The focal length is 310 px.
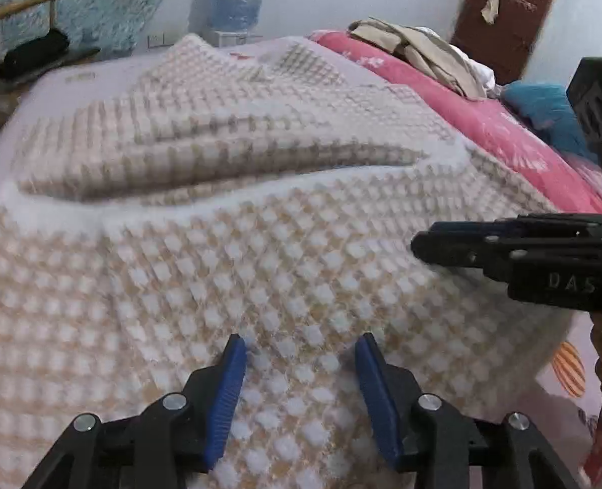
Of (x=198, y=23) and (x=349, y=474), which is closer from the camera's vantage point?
(x=349, y=474)

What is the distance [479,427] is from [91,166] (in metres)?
0.210

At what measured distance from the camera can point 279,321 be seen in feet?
0.397

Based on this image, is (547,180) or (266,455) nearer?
(266,455)

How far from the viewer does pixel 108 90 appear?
314 millimetres

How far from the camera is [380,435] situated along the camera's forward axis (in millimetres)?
74

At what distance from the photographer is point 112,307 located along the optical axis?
0.113 m

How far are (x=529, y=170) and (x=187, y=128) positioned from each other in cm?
42.4

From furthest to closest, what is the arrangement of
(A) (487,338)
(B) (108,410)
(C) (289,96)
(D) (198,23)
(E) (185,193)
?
(D) (198,23)
(C) (289,96)
(E) (185,193)
(A) (487,338)
(B) (108,410)

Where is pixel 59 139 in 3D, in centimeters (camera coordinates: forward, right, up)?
(16.6, -17.5, 8.2)

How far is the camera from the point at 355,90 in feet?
1.064

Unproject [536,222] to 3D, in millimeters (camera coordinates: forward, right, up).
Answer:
(147, 141, 17)

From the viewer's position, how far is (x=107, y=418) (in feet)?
0.269

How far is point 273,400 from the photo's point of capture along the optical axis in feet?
0.334

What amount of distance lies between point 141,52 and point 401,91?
1.605 m

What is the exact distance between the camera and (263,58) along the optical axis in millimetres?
386
